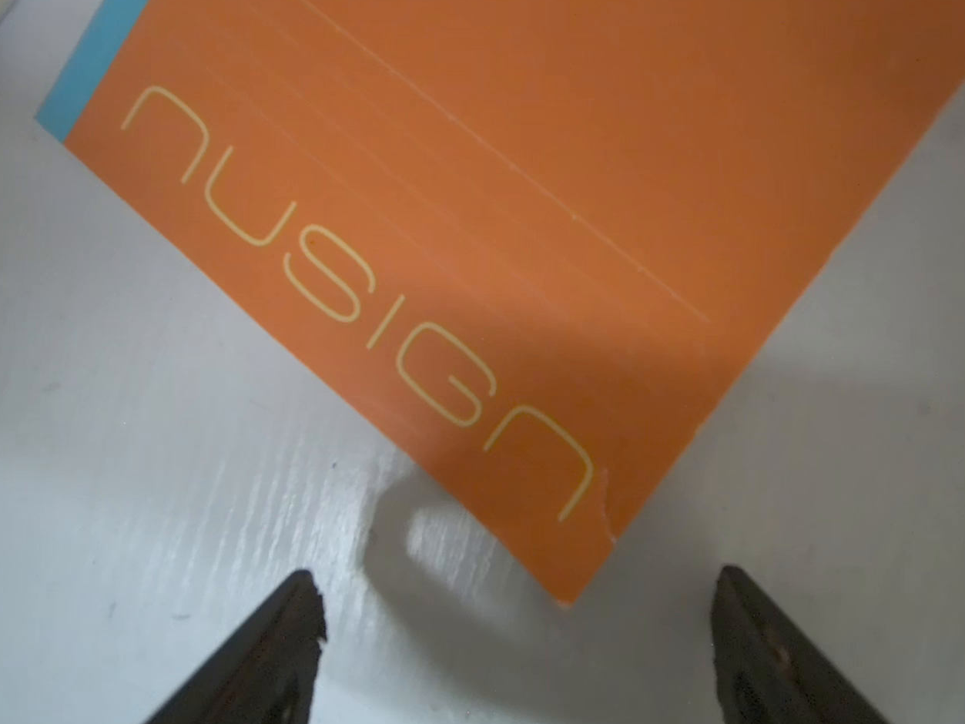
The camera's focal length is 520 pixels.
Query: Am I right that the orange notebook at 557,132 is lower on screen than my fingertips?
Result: No
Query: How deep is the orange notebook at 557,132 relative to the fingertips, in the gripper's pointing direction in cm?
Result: 4.2 cm
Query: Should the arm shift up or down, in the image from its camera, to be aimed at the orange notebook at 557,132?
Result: Up
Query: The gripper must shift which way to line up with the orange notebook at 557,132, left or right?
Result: Right
